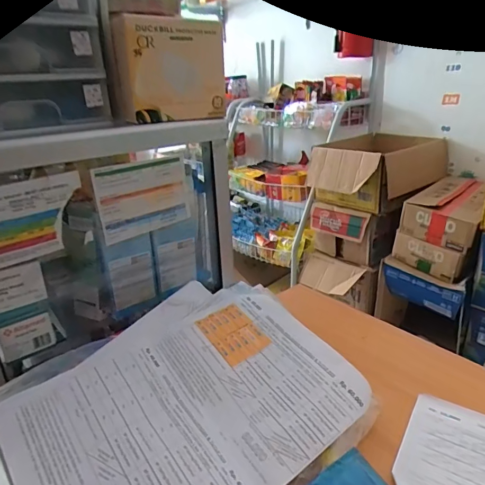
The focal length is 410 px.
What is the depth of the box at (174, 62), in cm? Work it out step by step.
Edge pixels: (116, 68), (224, 68)
Actual size ≈ 14.3 cm
Size in pixels = 224 − 116 = 108 px
Depth = focal length × actual size / size in pixels = 410 × 14.3 / 108 = 54.3 cm
